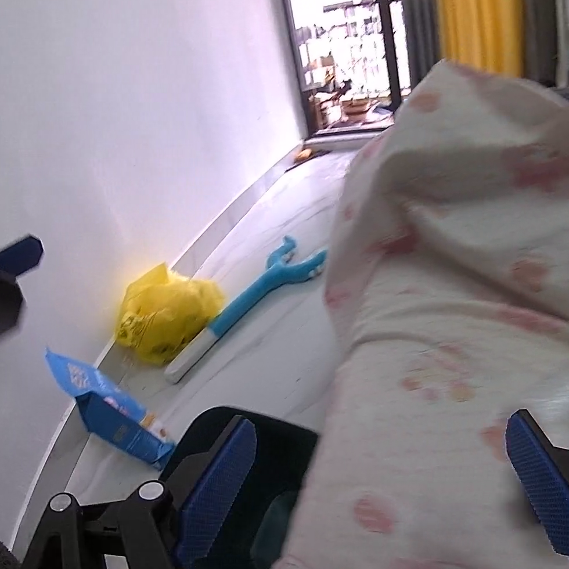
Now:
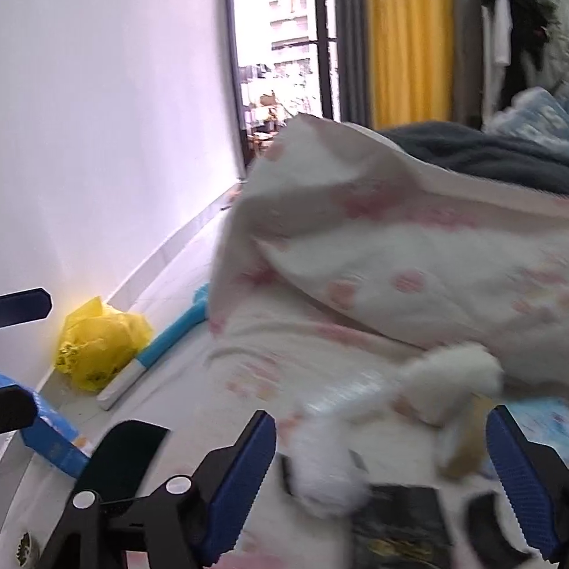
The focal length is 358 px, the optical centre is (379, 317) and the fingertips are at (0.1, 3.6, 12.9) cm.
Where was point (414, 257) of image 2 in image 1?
out of view
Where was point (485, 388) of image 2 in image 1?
out of view
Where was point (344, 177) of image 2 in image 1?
[520, 139]
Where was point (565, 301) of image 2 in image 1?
out of view
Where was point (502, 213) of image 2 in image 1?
out of view
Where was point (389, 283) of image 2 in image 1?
out of view
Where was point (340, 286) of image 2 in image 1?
[529, 265]
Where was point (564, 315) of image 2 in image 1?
out of view
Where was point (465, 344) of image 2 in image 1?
out of view
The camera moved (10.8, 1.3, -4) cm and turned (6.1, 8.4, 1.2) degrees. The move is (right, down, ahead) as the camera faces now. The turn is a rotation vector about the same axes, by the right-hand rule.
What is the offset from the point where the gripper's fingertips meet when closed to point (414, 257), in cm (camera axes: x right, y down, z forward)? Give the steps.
Same point in image 1: out of view, so can't triangulate
Depth ≈ 28.8 cm
Right of the camera = (x - centre x) * depth / focal length = (414 - 379) * 28.8 / 358 = 2.8 cm
Down from the camera = (y - centre y) * depth / focal length = (257 - 317) * 28.8 / 358 = -4.8 cm
Offset = (right, down, depth) - fingertips = (2.8, -4.8, 28.8) - (0.1, 3.6, 12.9) = (2.7, -8.4, 15.9) cm
Between the fingers? no
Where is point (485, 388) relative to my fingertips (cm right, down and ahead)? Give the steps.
Same point in image 1: out of view, so can't triangulate
Depth ≈ 22.1 cm
Right of the camera ≈ 6.8 cm
Down from the camera ≈ 4.6 cm
Offset = (right, down, depth) - fingertips = (6.8, 4.6, 22.1) - (0.1, 3.6, 12.9) = (6.7, 1.0, 9.2) cm
Between the fingers? no
